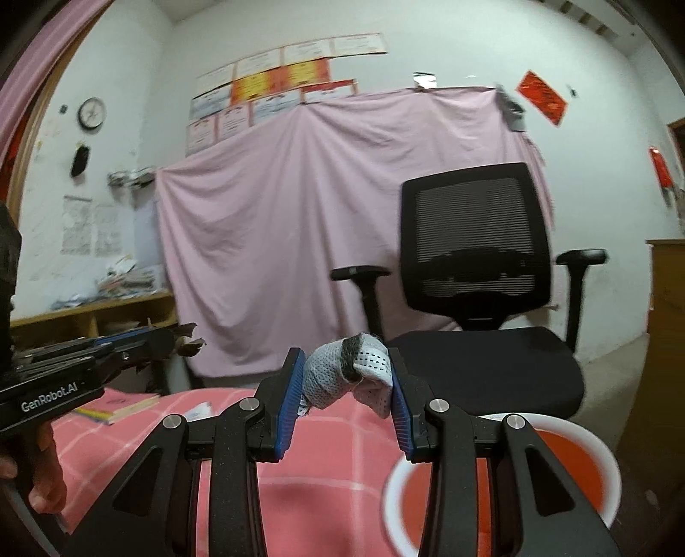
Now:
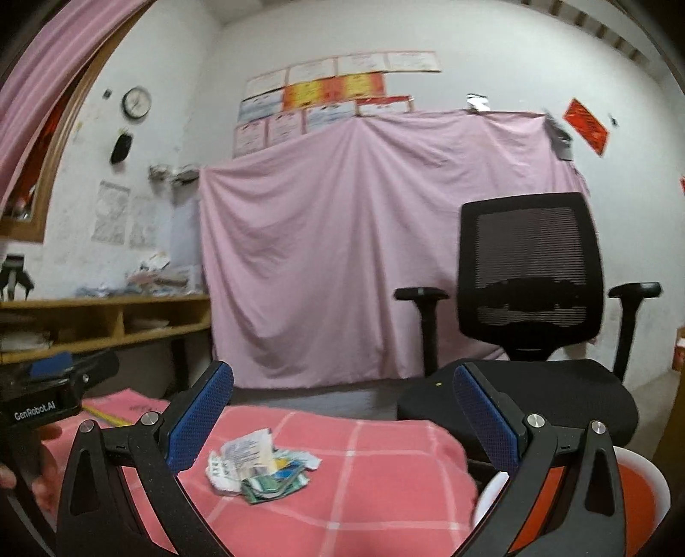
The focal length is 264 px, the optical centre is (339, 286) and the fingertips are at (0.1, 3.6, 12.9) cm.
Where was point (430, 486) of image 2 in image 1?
[341, 450]
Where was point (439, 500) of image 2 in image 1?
[348, 462]
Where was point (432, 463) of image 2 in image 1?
[348, 429]
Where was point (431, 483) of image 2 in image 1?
[343, 446]
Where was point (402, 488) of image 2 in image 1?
[316, 450]
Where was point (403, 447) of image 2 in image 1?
[325, 415]
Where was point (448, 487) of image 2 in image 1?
[360, 451]
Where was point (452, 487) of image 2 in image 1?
[364, 451]
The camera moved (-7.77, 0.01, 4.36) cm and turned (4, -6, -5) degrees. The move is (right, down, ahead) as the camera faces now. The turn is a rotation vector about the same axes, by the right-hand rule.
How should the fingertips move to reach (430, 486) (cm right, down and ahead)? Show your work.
Match in image 1: (341, 450)
Lens distortion: too large to triangulate
Depth by eye ≈ 19.1 cm
Right of the camera ≈ 8.9 cm
Down from the camera ≈ 19.6 cm
Offset = (right, down, depth) - fingertips = (8.9, 19.6, 19.1) - (0.1, 3.6, 12.9) = (8.8, 16.0, 6.2) cm
Is that point where the fingertips would close? no
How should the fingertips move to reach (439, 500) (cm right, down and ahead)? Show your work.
Match in image 1: (348, 462)
Lens distortion: too large to triangulate
Depth by eye ≈ 17.0 cm
Right of the camera ≈ 9.3 cm
Down from the camera ≈ 19.8 cm
Offset = (right, down, depth) - fingertips = (9.3, 19.8, 17.0) - (0.1, 3.6, 12.9) = (9.2, 16.2, 4.1) cm
Is that point where the fingertips would close? no
